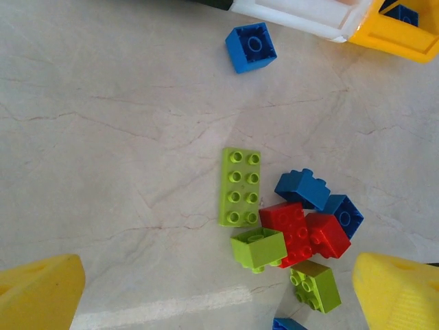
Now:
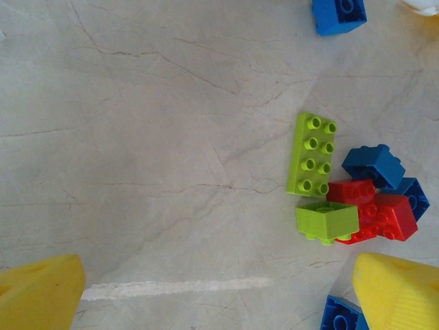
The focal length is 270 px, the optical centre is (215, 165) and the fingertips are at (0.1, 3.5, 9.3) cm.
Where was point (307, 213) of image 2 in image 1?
[238, 243]
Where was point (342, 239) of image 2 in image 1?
[273, 265]
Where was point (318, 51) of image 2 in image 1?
[238, 87]
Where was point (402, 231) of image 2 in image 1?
[334, 249]
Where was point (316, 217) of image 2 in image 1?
[243, 247]
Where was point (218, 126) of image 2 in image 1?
[142, 172]
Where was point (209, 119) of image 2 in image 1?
[132, 167]
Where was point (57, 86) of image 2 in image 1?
out of view
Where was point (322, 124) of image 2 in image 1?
[244, 157]
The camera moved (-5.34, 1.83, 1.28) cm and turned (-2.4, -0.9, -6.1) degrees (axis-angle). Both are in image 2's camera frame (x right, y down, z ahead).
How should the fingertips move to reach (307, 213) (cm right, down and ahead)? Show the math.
Same point in image 1: (238, 243)
Lens distortion: small
Corrected for the turn = (238, 243) rotated by (2.4, 0.9, 6.1) degrees = (234, 233)
Parallax in x = 234 − 307 = -73 px
Pixels from centre = 234 − 215 = 19 px
Depth = (focal length × move right − pixels from centre × move ahead) / parallax = (270 × (-5.34) − 19 × 1.28) / (-73) = (-1441.8 − 24.32) / (-73) = -1466.12 / (-73) = 20.1 cm
Right of the camera = (x − centre x) × depth / focal length = (307 − 215) × 20.1 / 270 = 6.8 cm
Down from the camera = (y − centre y) × depth / focal length = (213 − 165) × 20.1 / 270 = 3.6 cm
Offset = (right, down, depth) − fingertips = (6.8, 3.6, 20.1) − (0.1, 3.5, 9.3) = (6.7, 0.1, 10.8) cm
Would the fingertips close on that exact spot? no
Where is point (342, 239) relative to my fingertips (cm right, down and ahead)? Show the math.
Same point in image 1: (273, 265)
Lens distortion: small
Corrected for the turn = (273, 265) rotated by (2.4, 0.9, 6.1) degrees = (266, 258)
Parallax in x = 266 − 342 = -76 px
Pixels from centre = 266 − 215 = 51 px
Depth = (focal length × move right − pixels from centre × move ahead) / parallax = (270 × (-5.34) − 51 × 1.28) / (-76) = (-1441.8 − 65.28) / (-76) = -1507.08 / (-76) = 19.8 cm
Right of the camera = (x − centre x) × depth / focal length = (342 − 215) × 19.8 / 270 = 9.3 cm
Down from the camera = (y − centre y) × depth / focal length = (239 − 165) × 19.8 / 270 = 5.4 cm
Offset = (right, down, depth) − fingertips = (9.3, 5.4, 19.8) − (0.1, 3.5, 9.3) = (9.2, 1.9, 10.5) cm
Would the fingertips close on that exact spot? no
